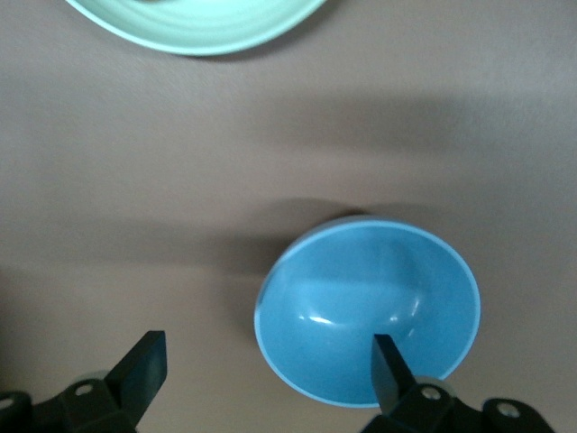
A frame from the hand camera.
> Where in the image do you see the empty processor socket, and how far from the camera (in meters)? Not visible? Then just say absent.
absent
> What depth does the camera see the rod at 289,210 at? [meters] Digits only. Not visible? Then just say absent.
absent
> What's the z-distance of the pale green plate at 197,23 from the camera? [meters] Digits only. Not visible? Then just say absent.
0.198
> Give the depth of the point at 415,124 relative to the camera. [meters] Digits only.
0.223
> Need the farther of the point at 221,105 and the point at 238,367 from the camera.
point at 238,367
